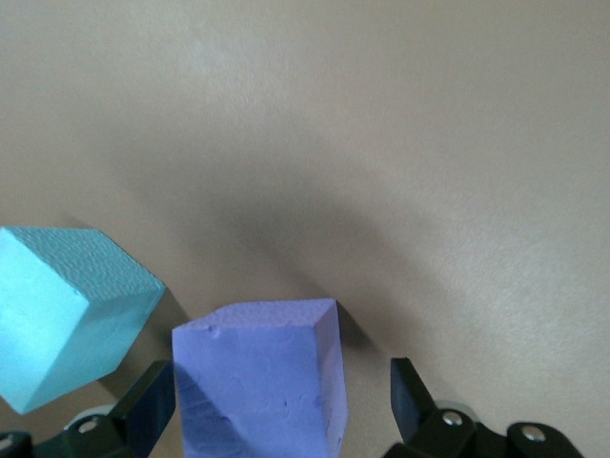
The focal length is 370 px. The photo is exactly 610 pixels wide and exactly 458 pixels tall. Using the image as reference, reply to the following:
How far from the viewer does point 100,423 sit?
0.10 meters

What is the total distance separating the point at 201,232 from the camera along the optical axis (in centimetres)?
20.4

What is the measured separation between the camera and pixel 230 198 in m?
0.20

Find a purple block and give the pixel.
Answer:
(257, 377)

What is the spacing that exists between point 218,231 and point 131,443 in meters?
0.11

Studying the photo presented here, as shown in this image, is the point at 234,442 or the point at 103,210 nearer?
the point at 234,442

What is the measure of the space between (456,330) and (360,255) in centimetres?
5.7

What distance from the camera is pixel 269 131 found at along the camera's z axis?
0.647 ft

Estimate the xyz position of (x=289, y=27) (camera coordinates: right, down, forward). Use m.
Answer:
(-0.010, -0.109, 0.197)

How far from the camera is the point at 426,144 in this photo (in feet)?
0.59

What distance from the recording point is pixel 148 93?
21.4 cm

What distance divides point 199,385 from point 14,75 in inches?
9.32

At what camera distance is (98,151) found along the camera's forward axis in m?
0.22

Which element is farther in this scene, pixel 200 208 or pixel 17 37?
pixel 17 37

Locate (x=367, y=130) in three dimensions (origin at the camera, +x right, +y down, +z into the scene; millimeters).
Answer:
(30, -51, 186)

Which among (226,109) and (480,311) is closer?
(480,311)

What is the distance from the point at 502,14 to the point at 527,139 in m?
0.06

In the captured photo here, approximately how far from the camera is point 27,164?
0.23 meters
